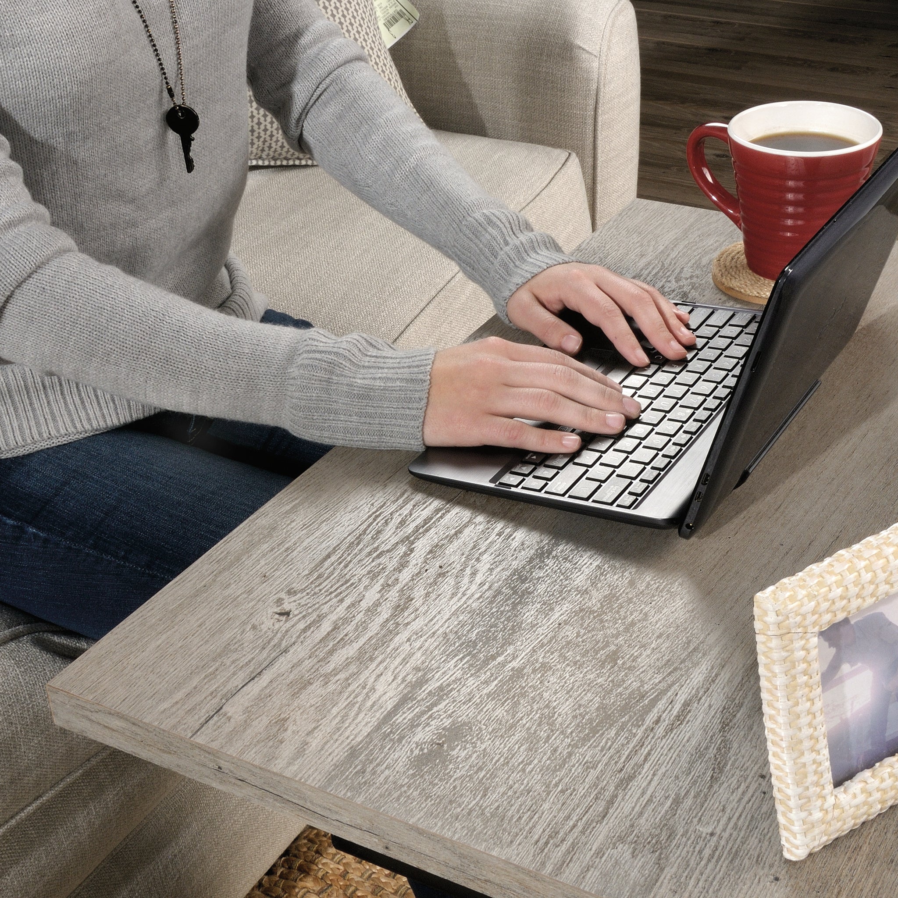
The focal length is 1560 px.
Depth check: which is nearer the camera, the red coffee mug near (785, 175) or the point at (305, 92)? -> red coffee mug near (785, 175)
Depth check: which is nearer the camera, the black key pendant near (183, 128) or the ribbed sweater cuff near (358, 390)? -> ribbed sweater cuff
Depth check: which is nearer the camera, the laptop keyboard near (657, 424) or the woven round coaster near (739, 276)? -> laptop keyboard
